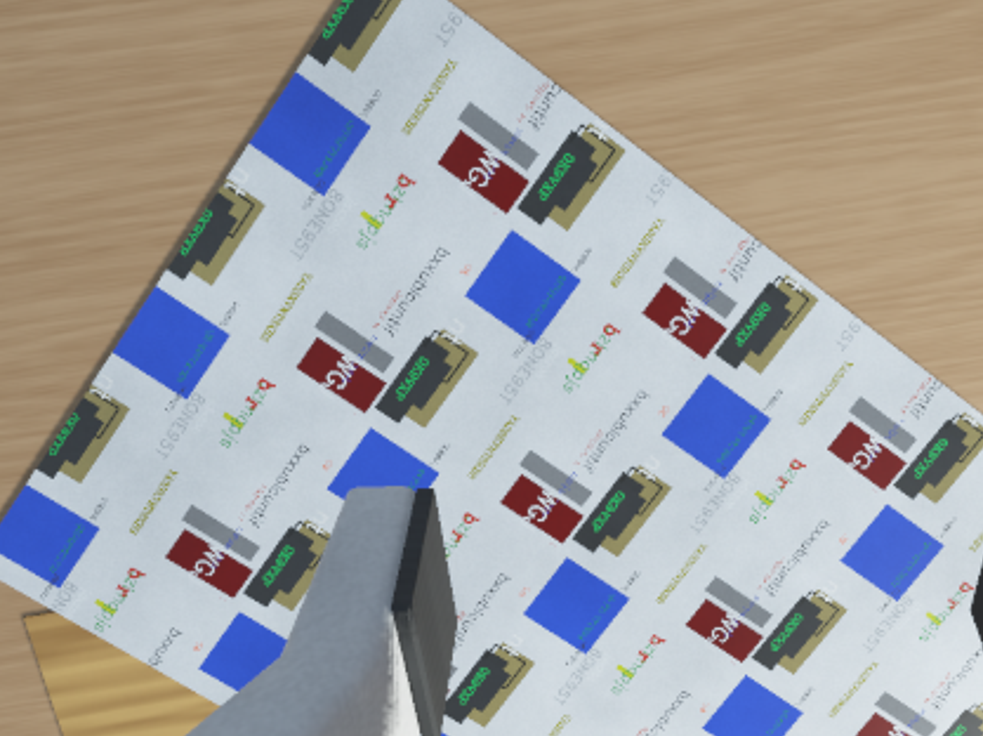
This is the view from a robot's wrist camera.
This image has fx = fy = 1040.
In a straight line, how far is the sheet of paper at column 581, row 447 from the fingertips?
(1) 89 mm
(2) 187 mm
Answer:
2
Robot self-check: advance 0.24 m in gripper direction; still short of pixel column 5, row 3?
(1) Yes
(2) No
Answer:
2
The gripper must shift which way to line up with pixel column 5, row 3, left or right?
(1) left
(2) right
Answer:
1
